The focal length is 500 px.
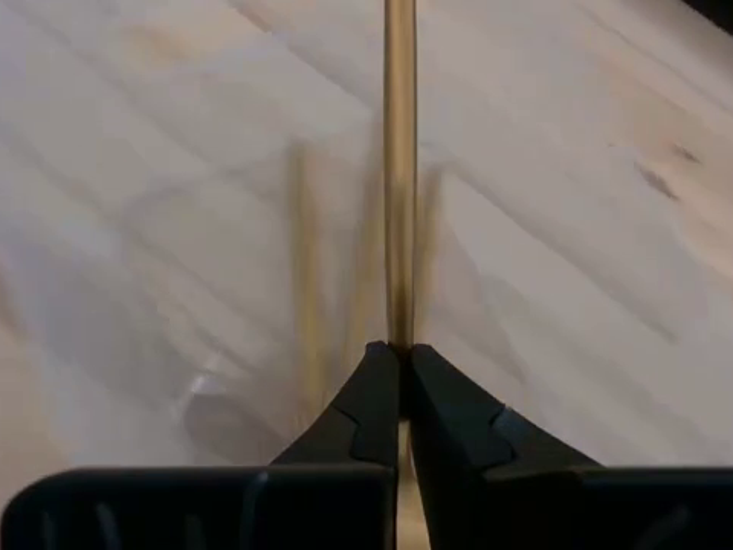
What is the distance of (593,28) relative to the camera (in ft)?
0.719

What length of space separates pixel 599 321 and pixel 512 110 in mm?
92

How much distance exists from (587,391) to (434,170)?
0.101 meters

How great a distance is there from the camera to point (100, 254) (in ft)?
0.569

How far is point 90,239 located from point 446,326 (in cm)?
13.1

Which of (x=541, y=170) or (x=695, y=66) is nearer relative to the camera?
(x=541, y=170)

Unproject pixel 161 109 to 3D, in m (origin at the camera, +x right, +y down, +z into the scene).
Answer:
(-0.079, -0.063, 0.187)

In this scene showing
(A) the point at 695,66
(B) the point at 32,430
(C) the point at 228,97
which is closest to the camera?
(B) the point at 32,430

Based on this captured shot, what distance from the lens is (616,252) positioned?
0.196 metres

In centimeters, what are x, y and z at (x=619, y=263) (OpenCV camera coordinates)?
(10.0, -0.4, 19.5)

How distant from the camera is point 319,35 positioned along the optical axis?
0.202m

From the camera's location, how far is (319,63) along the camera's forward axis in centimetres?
20.0

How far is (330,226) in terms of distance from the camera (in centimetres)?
18.5

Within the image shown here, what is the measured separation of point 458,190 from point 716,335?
116 mm

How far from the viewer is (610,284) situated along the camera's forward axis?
193 mm

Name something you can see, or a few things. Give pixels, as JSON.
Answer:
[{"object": "slim utensil", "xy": [397, 168]}]

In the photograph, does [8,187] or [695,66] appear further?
[695,66]

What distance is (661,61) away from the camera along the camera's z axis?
220mm
